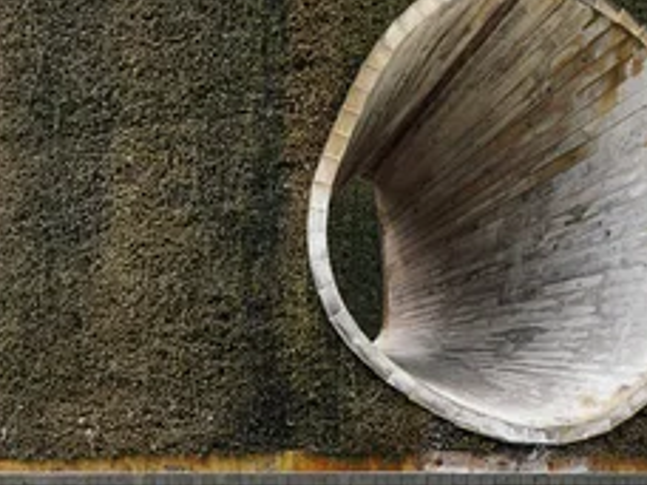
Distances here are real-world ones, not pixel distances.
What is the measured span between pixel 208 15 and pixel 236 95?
55 centimetres

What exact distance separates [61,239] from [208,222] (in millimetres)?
1000

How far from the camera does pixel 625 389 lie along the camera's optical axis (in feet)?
37.0

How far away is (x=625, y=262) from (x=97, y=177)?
345cm

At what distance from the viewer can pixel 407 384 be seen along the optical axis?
10.8 meters

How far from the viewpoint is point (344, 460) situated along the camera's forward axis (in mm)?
10680

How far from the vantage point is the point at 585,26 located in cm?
1181

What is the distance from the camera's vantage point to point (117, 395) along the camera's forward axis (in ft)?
36.2

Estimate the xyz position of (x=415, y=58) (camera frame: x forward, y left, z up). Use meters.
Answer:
(11.84, -0.59, 1.19)

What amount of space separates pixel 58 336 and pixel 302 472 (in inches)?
73.4

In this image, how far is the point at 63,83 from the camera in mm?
11471

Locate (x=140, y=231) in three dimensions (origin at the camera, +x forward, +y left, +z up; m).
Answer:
(11.15, 1.12, 0.07)

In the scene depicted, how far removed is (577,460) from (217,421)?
6.94 feet

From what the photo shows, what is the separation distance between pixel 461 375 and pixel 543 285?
847mm

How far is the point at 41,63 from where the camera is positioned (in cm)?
1154

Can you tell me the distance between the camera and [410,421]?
10.8 m

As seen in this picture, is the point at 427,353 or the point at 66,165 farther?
the point at 427,353

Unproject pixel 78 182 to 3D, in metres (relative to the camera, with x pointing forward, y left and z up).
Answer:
(11.35, 1.53, 0.37)

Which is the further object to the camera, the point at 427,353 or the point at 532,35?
the point at 427,353

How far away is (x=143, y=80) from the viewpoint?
11.3 metres
